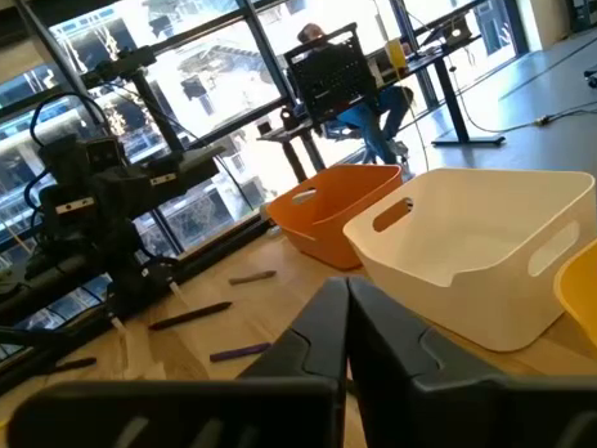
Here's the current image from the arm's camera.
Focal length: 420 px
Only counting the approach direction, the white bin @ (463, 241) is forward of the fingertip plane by 32.0 centimetres.
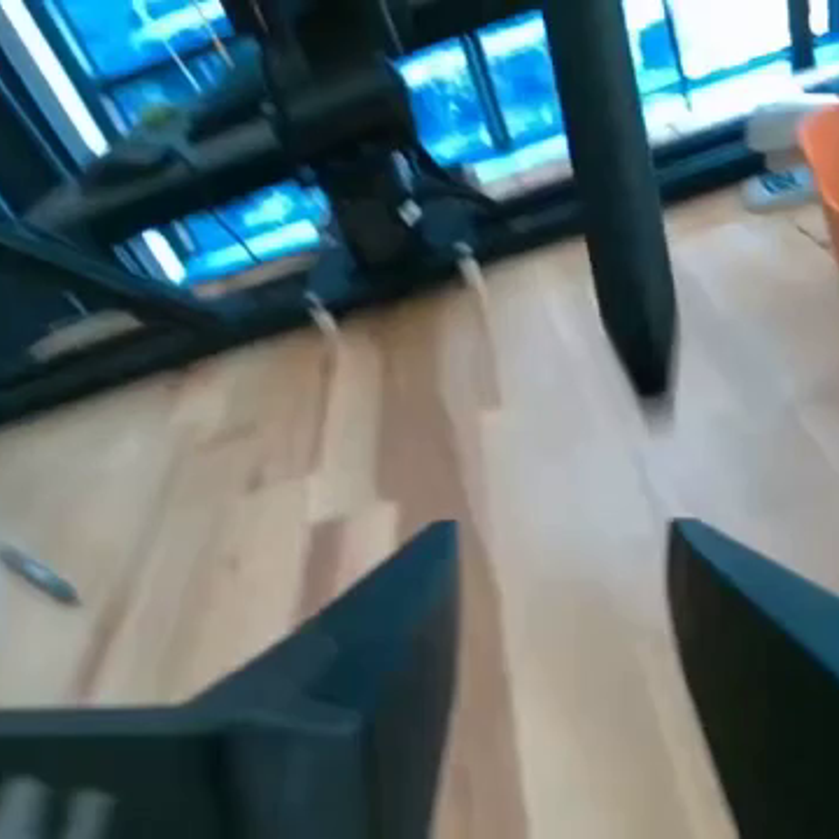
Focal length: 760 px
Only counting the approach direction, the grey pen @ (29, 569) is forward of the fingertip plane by 24.0 centimetres.
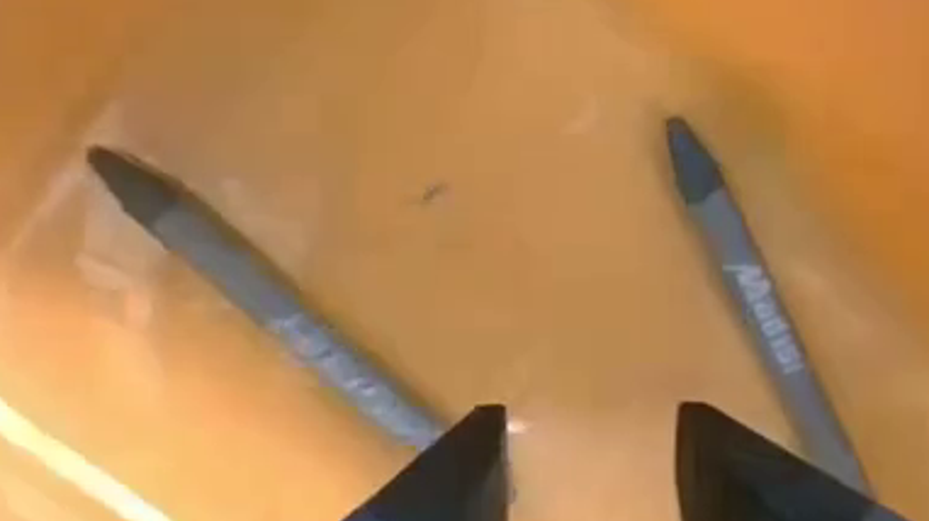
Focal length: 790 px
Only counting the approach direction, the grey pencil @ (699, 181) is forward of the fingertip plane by 4.6 centimetres.
